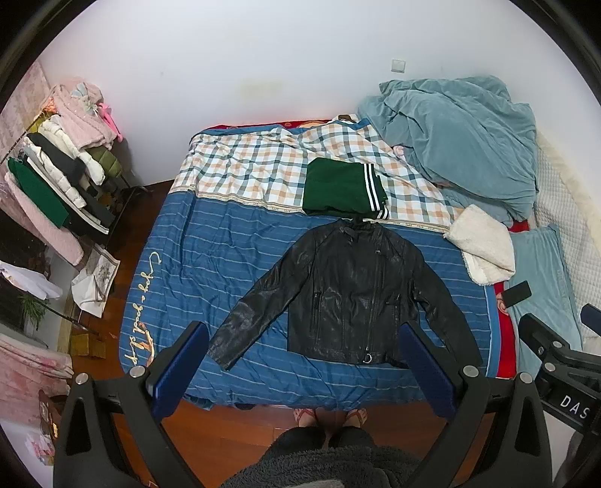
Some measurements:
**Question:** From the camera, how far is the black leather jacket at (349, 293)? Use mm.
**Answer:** 689mm

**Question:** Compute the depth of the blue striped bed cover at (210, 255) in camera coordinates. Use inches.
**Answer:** 31.0in

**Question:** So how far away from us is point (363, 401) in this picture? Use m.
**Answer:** 0.546m

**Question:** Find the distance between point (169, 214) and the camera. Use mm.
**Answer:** 874mm

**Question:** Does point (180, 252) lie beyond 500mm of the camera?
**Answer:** Yes

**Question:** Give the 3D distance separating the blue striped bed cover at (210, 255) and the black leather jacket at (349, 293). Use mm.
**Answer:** 504mm

